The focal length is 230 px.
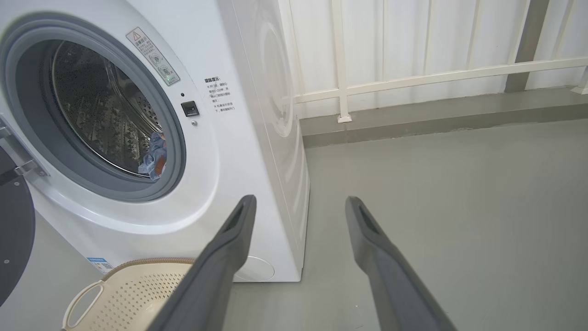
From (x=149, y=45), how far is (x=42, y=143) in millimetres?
323

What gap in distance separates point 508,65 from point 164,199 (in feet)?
4.655

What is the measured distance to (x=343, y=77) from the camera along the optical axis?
1.033 meters

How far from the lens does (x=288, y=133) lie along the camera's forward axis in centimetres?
54.5

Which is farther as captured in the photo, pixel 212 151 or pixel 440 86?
pixel 440 86

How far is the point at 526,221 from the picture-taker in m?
0.564

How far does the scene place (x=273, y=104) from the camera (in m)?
0.432

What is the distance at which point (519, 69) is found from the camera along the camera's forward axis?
0.971 m

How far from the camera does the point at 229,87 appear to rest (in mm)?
295

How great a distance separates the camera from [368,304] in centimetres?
46.6

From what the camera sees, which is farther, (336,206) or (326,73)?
(326,73)

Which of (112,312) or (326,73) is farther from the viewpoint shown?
(326,73)

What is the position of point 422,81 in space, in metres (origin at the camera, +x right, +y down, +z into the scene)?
(0.599, -0.386, 1.038)

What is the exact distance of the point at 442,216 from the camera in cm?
63.8

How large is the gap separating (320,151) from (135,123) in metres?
0.769

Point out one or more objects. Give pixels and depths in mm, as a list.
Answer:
- white railing (413, 78): 1036 mm

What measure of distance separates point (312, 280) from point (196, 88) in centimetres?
48.4

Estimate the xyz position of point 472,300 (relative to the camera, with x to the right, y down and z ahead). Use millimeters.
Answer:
(357, 274, 436)
